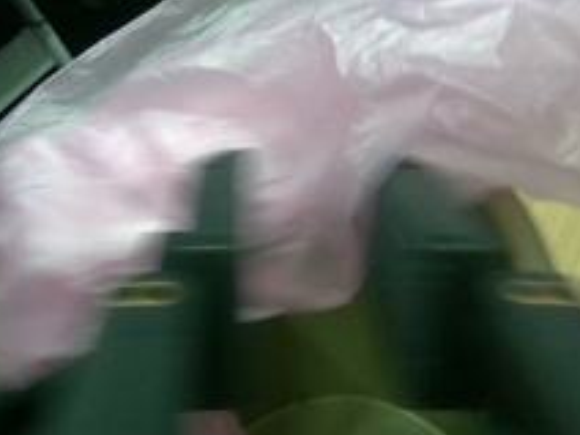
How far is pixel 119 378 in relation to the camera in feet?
0.199

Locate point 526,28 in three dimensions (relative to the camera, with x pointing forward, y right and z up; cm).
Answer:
(10.4, 4.1, 3.3)

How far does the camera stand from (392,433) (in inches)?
12.31

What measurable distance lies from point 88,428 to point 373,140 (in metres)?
0.063

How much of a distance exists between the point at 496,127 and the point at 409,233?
0.099 ft

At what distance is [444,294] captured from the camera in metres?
0.078

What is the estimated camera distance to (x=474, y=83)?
0.329ft

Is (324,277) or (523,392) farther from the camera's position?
(324,277)

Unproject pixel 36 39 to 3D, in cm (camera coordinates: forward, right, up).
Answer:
(187.6, -82.8, 58.1)

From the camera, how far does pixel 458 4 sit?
10.9cm

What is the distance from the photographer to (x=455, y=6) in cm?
10.9

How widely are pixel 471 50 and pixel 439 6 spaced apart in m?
0.013

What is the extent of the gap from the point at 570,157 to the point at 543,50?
0.019 meters

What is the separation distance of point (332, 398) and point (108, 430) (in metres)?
0.293

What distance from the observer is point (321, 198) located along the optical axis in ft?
0.311

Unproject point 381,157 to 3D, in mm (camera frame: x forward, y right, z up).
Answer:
(98, 15, 10)

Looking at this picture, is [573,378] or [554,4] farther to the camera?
[554,4]

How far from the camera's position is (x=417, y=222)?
8.3cm

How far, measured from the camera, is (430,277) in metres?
0.078

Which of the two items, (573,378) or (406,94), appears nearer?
(573,378)
